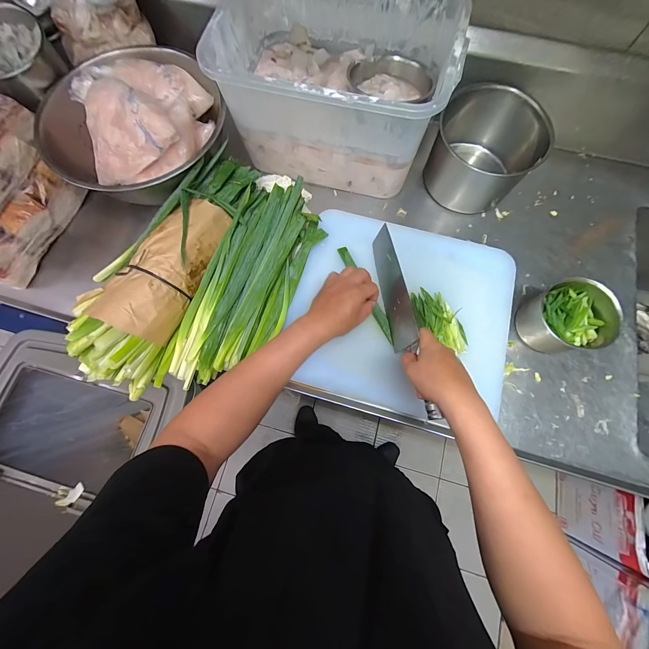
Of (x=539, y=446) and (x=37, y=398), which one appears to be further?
(x=37, y=398)

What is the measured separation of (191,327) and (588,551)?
1468 mm

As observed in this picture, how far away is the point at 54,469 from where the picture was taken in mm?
836

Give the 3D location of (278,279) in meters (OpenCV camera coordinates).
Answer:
(-0.085, -0.083, 0.525)

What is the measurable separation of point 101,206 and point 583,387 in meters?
1.042

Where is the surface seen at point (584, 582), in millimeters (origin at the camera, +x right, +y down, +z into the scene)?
(238, 237, 261)

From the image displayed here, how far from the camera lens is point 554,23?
499 millimetres

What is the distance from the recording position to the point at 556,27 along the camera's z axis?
1.647ft

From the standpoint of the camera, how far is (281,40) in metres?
0.584

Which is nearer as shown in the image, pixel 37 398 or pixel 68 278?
pixel 68 278

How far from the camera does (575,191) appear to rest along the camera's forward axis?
0.617 meters

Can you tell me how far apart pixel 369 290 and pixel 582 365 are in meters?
0.424

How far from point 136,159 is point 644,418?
1.446 meters

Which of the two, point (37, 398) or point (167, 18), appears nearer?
point (167, 18)

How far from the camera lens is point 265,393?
380 millimetres

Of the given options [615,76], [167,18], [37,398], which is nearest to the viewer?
[615,76]

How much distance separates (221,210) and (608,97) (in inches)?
30.47

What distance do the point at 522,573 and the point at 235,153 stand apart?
75.7 centimetres

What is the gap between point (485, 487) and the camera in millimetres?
312

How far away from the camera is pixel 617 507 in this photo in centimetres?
92.1

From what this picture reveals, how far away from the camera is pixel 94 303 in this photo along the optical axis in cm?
43.0

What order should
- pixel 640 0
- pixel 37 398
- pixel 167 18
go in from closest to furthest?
pixel 640 0, pixel 167 18, pixel 37 398

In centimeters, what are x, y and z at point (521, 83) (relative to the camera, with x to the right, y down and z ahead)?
(39.7, -48.7, 57.4)
